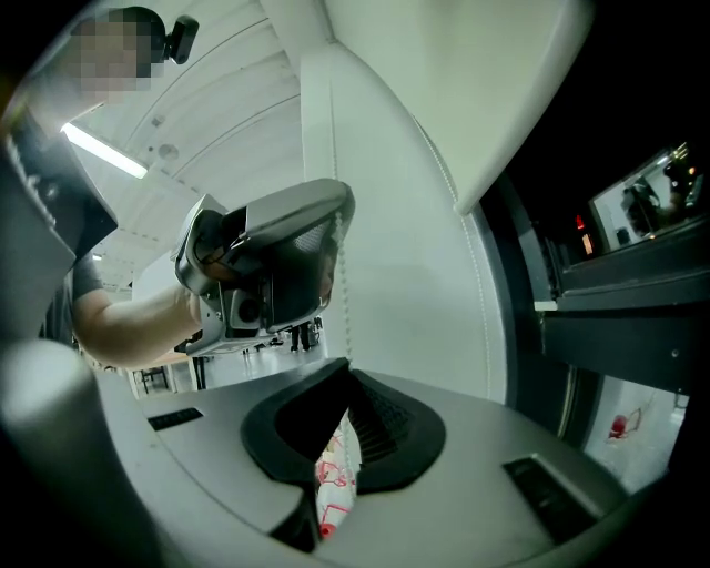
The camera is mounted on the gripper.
Compute the depth of pixel (234, 193) in camera coordinates. Reply in plain English. 1.73 m or so.
Which is more close to camera, pixel (282, 155) or pixel (212, 358)? Reply in plain English. That would be pixel (282, 155).
Identify whichever of pixel (482, 342) and pixel (300, 151) lies farther from the camera. Reply in plain English. It's pixel (300, 151).
